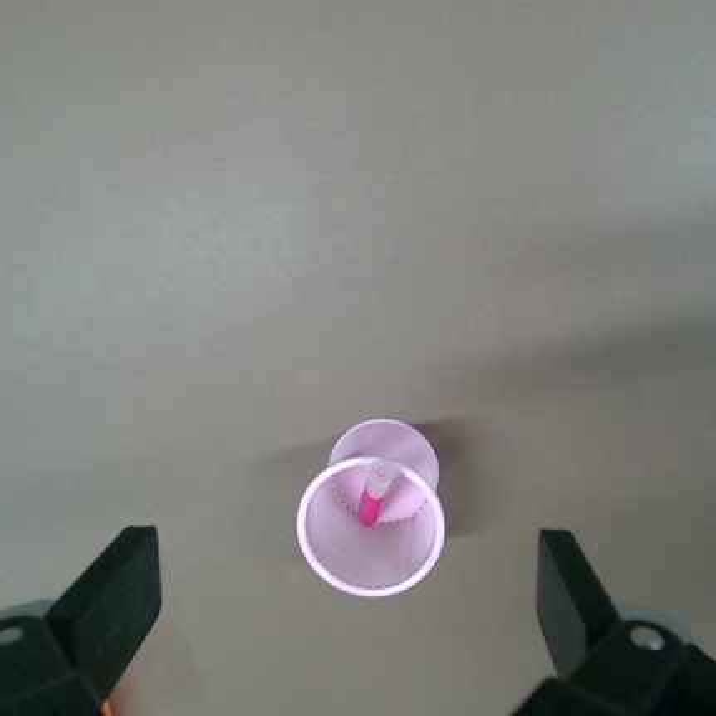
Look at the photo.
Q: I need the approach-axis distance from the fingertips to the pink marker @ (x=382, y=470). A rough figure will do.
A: 0.22 metres more.
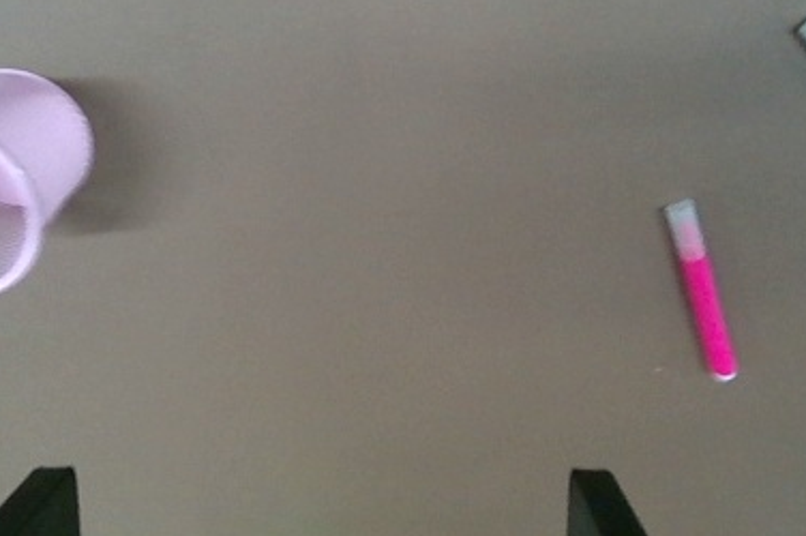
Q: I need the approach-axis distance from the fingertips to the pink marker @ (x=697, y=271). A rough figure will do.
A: 0.34 metres more.
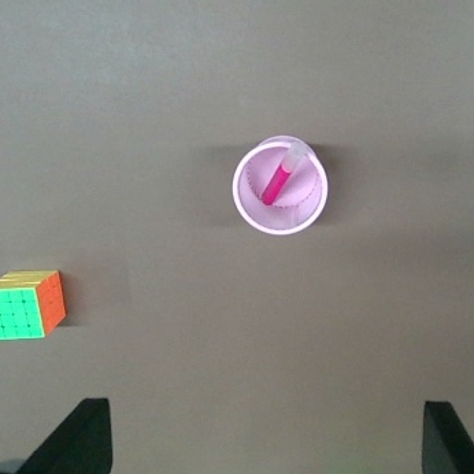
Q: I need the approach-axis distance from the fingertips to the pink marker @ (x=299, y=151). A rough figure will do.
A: 0.34 metres more.
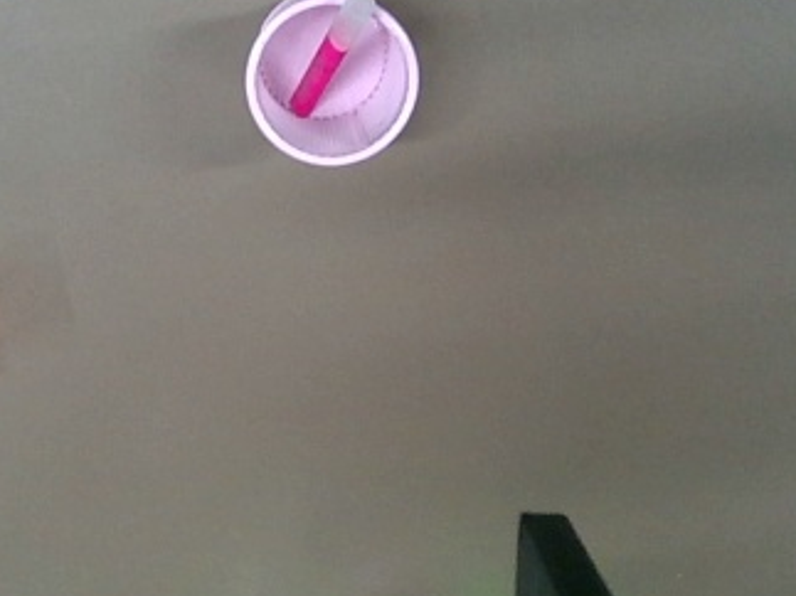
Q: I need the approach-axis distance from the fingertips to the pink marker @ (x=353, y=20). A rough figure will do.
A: 0.34 metres more.
